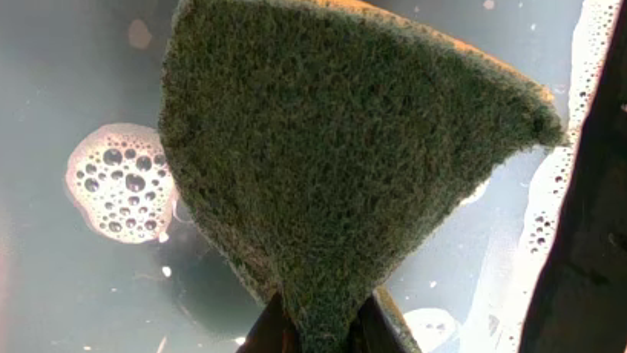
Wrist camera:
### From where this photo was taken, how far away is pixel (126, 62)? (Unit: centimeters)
11.3

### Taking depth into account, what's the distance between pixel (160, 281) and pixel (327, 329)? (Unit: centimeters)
6.7

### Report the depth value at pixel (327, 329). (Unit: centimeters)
8.3

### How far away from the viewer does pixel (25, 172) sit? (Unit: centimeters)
11.8

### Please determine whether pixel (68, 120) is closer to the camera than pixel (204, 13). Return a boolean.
False

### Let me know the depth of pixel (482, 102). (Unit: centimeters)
7.8

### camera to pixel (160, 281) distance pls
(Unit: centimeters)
13.5

